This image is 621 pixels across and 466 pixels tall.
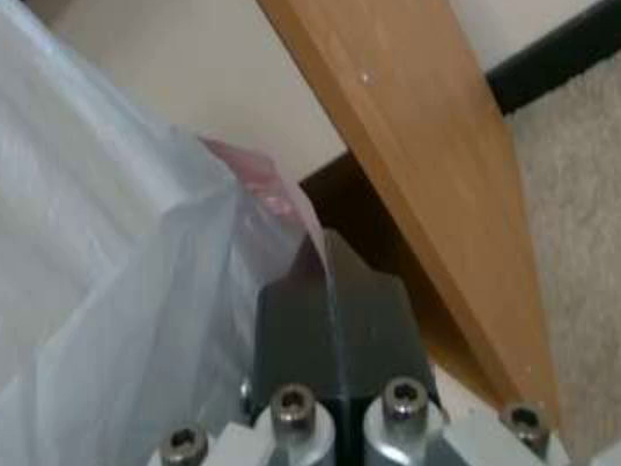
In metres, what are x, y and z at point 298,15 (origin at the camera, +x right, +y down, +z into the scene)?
(-0.006, -0.078, 0.266)

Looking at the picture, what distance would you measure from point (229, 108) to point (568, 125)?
0.46m

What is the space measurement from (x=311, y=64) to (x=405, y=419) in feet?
0.67

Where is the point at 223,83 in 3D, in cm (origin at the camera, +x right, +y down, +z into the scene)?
(-4.6, -6.0, 29.7)

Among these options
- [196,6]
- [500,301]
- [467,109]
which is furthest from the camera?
[467,109]

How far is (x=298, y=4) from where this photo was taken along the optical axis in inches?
10.56

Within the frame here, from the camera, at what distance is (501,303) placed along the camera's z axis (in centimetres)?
42.2

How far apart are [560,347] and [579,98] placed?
0.800ft

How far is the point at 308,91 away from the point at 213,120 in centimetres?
5.7

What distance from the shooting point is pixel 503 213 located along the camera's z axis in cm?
51.4

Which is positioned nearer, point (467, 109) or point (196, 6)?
point (196, 6)

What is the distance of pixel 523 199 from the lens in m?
0.61

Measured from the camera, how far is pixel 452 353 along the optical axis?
45.7 centimetres

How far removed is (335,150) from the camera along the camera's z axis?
313 millimetres

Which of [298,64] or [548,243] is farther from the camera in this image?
[548,243]

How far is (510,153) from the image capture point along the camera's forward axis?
24.62 inches

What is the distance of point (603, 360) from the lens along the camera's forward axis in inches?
18.77

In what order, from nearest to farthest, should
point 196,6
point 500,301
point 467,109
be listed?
point 196,6, point 500,301, point 467,109

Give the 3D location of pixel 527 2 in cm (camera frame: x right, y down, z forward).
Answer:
(23.8, -19.1, 62.7)

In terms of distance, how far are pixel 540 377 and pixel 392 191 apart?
0.730ft

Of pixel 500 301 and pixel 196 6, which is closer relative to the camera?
pixel 196 6

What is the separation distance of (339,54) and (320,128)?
1.25 inches

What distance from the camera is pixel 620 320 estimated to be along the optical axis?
0.48 m
